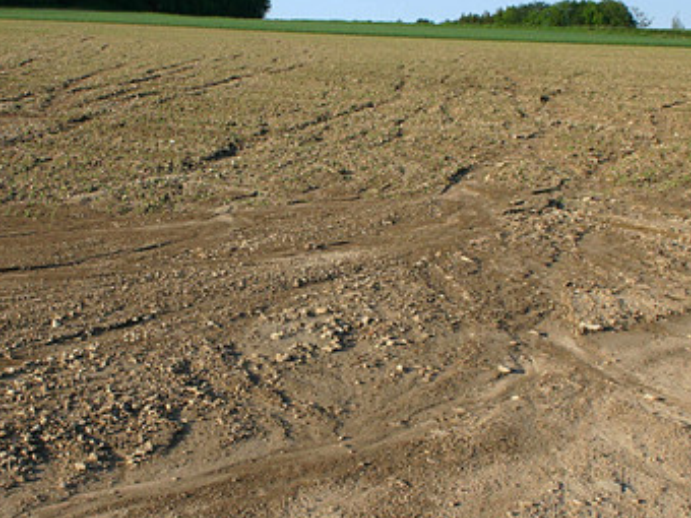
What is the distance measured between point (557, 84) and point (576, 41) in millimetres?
31673

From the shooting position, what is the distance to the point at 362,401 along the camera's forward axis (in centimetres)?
623

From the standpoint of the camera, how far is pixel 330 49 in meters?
35.7

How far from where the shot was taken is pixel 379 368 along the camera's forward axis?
6.76m

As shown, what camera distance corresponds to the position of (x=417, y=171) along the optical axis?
1386cm

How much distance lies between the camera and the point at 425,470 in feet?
17.6

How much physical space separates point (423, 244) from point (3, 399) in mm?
5159

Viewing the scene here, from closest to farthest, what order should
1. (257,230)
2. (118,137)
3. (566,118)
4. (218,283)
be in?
1. (218,283)
2. (257,230)
3. (118,137)
4. (566,118)

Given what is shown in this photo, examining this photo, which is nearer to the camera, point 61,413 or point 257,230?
point 61,413

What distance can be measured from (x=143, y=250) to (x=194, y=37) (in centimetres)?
3165

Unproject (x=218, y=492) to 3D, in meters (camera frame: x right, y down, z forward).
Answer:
(-0.61, 1.12, 5.01)

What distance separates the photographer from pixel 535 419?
6.12m

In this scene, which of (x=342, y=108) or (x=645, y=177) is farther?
(x=342, y=108)

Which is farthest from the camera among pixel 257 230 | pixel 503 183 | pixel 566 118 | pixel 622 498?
pixel 566 118

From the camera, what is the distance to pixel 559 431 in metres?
5.96

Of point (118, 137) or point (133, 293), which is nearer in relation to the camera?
point (133, 293)

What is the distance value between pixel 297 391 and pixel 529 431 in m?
1.38

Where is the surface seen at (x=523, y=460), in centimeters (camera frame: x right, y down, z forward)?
(93, 105, 556)

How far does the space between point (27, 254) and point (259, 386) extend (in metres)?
3.69

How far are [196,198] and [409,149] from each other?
4.66m

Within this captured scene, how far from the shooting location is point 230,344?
23.2 feet

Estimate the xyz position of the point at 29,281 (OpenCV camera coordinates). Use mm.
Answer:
(-2545, 180, 8332)

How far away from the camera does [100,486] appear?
196 inches
